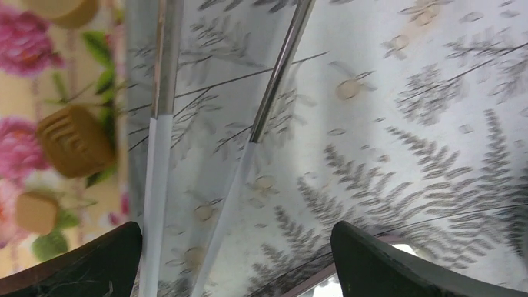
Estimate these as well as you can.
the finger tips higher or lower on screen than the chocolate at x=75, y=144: lower
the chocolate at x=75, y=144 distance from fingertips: 75 millimeters
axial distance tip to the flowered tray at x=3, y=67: 52 millimeters
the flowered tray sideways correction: left by 102 millimeters
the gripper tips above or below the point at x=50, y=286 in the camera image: above
